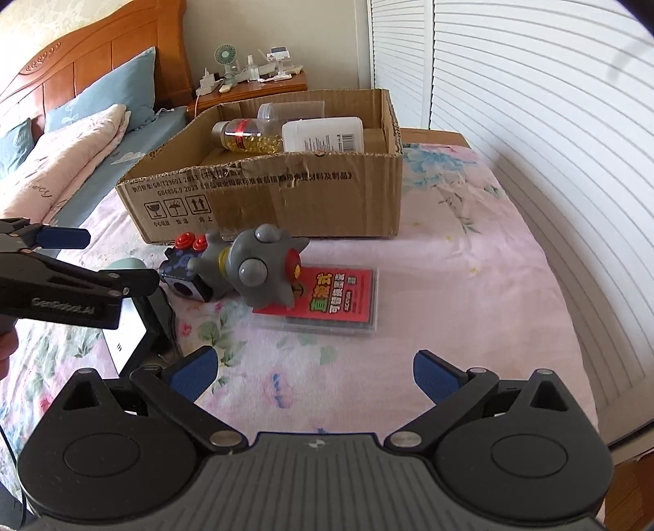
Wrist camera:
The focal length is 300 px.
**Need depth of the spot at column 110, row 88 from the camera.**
Around 839 mm

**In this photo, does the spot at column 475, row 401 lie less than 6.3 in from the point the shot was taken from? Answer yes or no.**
Yes

